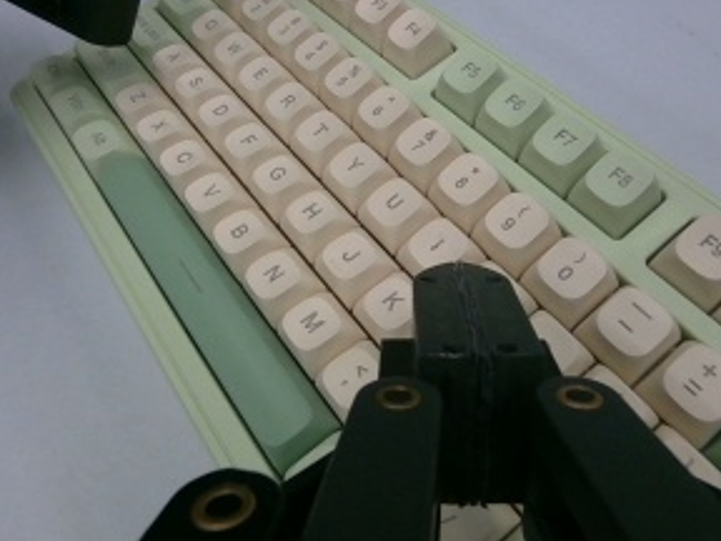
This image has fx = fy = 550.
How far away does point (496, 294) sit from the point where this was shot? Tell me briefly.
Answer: About 0.088 meters from the camera.
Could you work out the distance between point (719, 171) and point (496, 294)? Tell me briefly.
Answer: I get 0.128 meters.
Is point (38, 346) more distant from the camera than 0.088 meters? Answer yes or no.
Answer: yes
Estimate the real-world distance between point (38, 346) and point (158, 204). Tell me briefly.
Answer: 0.065 meters
